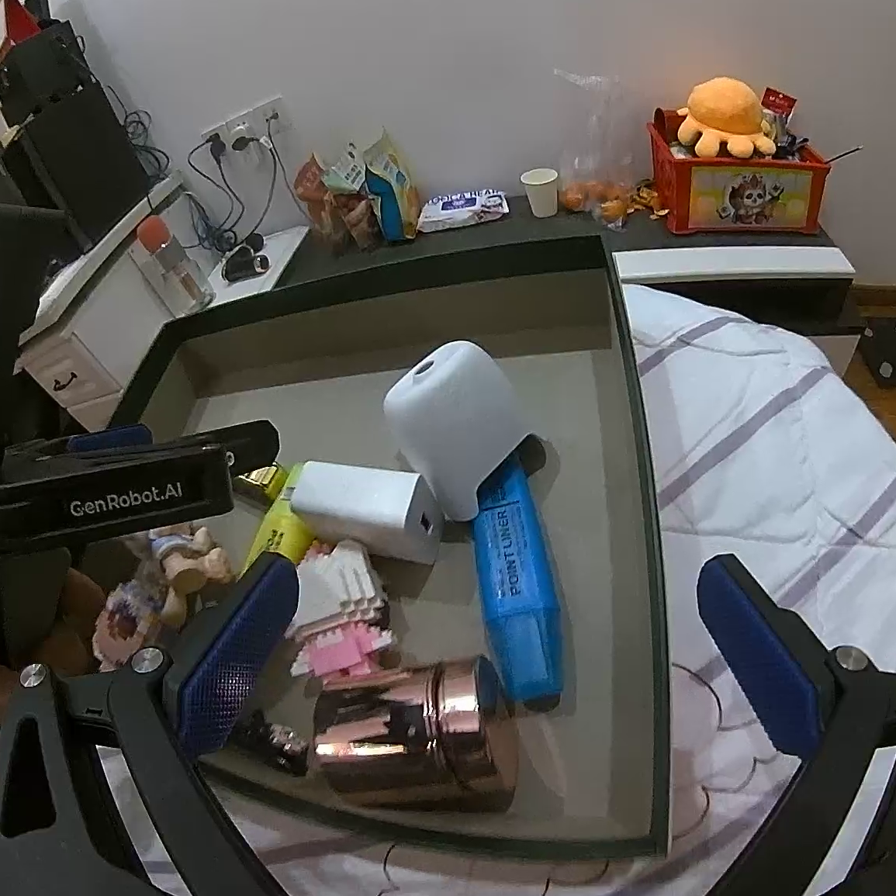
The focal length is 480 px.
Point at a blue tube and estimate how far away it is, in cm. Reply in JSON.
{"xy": [513, 569], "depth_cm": 16.4}
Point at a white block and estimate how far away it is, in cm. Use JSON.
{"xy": [385, 509], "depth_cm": 16.0}
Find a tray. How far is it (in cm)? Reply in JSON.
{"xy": [311, 355], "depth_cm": 26.5}
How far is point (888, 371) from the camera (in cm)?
95.7
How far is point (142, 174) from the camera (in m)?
0.825
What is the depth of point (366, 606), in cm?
16.0
